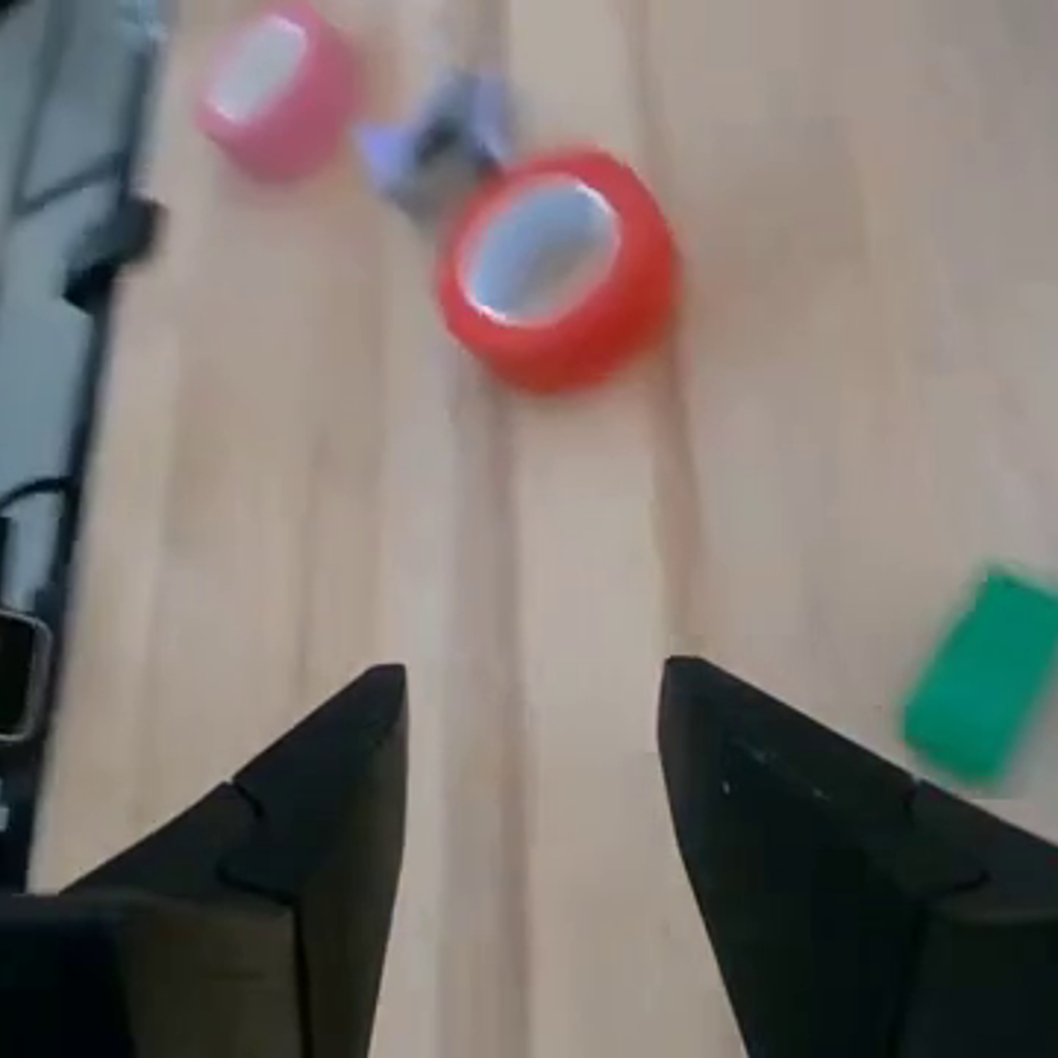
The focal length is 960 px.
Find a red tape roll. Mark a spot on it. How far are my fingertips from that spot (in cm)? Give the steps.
Where the fingertips would meet: pixel (530, 698), depth ≈ 10.9 cm
Red tape roll: pixel (562, 268), depth ≈ 25.0 cm
Ahead = object depth − fingertip depth = 25.0 − 10.9 = 14.1 cm
Right of the fingertips ≈ 2.2 cm
Down from the fingertips ≈ -8.8 cm
Total distance = √(ahead² + right² + down²) = √(14.1² + 2.2² + (-8.8)²) = 16.8 cm
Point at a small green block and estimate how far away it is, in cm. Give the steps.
Pixel: (1000, 656)
Edge pixels: (941, 764), (1036, 585)
Apparent size = √((1036 − 941)² + (764 − 585)²) = 203 px
True size ≈ 3.7 cm
Distance = focal length × true size ÷ apparent size = 960 × 3.7 ÷ 203 = 17.5 cm
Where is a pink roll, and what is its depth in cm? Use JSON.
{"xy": [280, 77], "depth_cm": 34.2}
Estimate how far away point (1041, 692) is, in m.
0.17
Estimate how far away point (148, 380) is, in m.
0.37
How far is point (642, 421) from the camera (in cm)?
24.3
